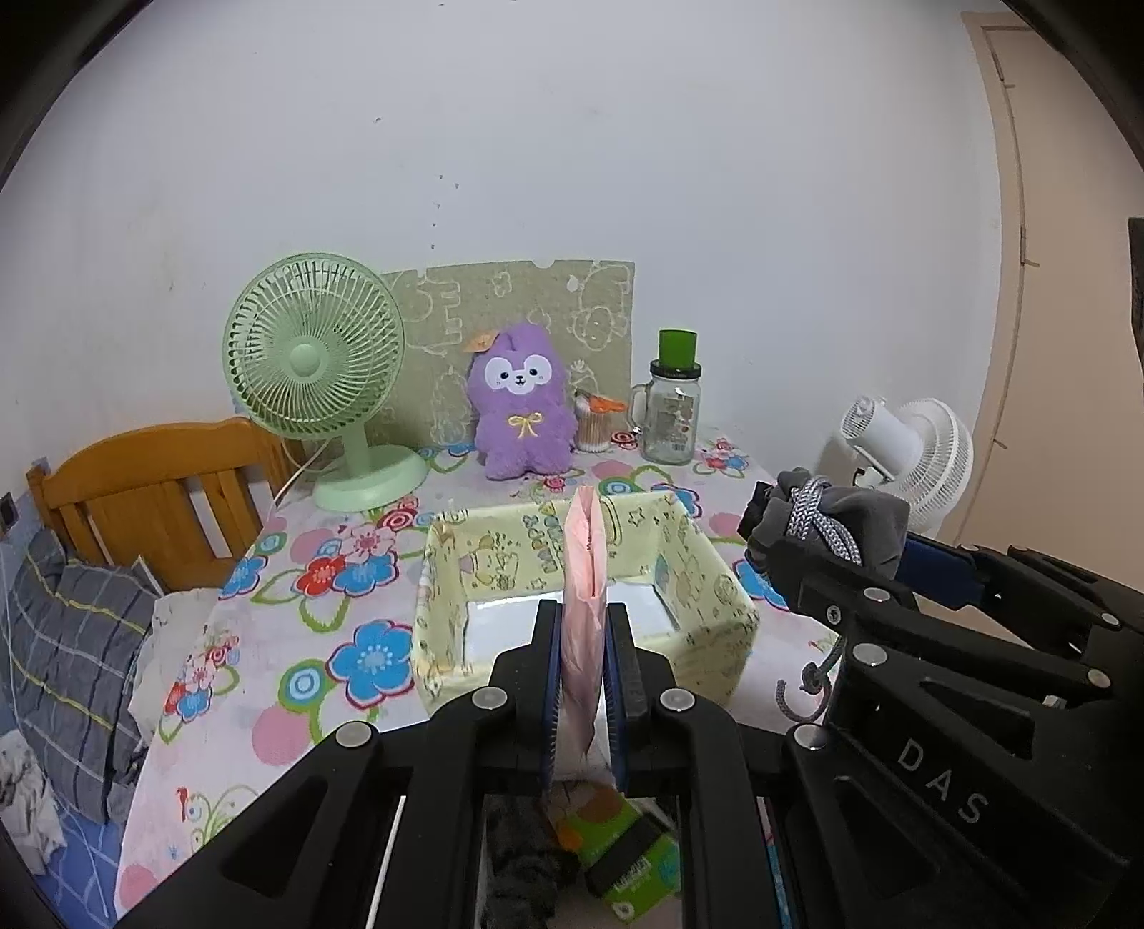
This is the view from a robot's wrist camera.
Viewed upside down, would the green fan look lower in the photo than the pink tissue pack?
yes
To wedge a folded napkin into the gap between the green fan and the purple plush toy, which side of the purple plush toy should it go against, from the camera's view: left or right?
left
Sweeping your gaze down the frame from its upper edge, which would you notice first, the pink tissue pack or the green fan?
the green fan
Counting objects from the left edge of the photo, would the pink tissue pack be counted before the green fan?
no
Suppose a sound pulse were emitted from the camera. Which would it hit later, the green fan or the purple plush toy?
the purple plush toy
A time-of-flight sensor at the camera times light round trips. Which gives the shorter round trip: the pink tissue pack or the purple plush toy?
the pink tissue pack
